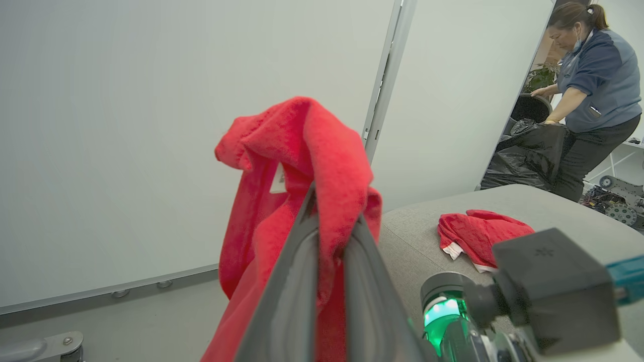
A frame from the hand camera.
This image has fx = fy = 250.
Tell me the distance between the camera and the spot at pixel <212, 105>. (Unit: metres) Roughly is fine. Leave out the unit. Answer: 0.52
Which one is farther, camera-wise: the spot at pixel <415, 121> or the spot at pixel <343, 242>? Answer: spot at pixel <415, 121>
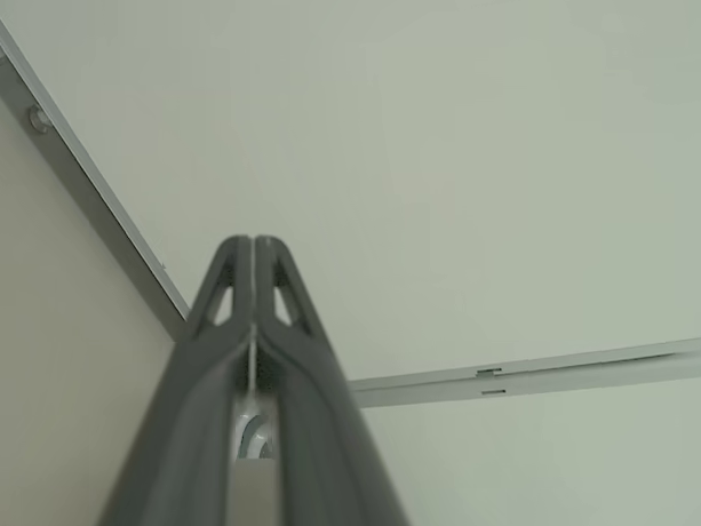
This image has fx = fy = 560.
Tell me the distance between the camera and the spot at pixel <499, 405>. (Unit: metres) Roughly is fine. Leave out the unit. Answer: 0.93
Which one is farther, camera-wise: the spot at pixel <536, 487> or the spot at pixel <202, 164>? Answer: spot at pixel <536, 487>
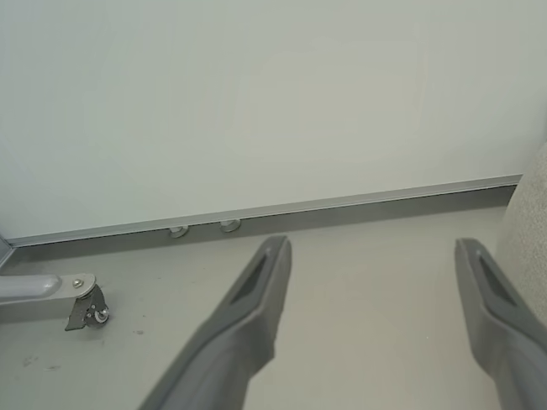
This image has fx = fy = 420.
Tell me the distance between the camera and the spot at pixel <372, 348>. (Unit: metres) Roughly is fine. Leave out the unit. Answer: 0.53
Which one is farther, camera-wise: the spot at pixel <259, 221> or the spot at pixel <309, 344>? Answer: spot at pixel <259, 221>
